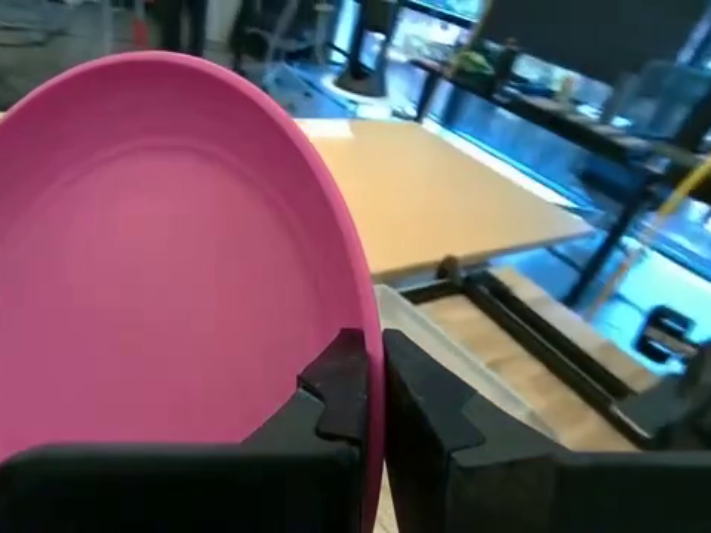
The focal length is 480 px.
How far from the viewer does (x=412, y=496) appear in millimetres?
74

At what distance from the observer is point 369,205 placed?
1078mm

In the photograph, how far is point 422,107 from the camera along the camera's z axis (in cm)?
263.4

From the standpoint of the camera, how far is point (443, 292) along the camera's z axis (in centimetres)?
85.5

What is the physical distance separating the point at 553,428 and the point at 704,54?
116.15 inches

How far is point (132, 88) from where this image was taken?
144 millimetres

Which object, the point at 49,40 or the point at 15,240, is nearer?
the point at 15,240

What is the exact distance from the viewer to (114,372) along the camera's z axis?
0.489 ft

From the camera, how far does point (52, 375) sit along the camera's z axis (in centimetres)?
15.2

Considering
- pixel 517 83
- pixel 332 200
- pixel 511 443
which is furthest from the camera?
pixel 517 83

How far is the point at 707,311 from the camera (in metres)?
2.783

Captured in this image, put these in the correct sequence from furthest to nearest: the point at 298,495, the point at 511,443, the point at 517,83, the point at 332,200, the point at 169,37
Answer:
the point at 169,37, the point at 517,83, the point at 332,200, the point at 511,443, the point at 298,495

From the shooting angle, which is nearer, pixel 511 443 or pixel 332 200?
pixel 511 443

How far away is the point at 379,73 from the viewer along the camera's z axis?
2.227 metres

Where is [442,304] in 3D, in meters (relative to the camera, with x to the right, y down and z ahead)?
(0.144, 0.064, 0.825)

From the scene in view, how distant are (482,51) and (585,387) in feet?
7.450

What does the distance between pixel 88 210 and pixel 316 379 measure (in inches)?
4.80

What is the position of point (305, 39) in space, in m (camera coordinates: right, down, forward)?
(-0.402, -1.806, 3.787)

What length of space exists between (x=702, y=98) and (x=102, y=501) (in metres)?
1.111

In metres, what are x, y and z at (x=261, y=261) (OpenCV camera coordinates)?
(-0.028, -0.002, 0.139)

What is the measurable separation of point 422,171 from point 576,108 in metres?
1.193

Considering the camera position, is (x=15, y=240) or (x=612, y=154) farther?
(x=612, y=154)

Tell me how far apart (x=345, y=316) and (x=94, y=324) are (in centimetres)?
9.1
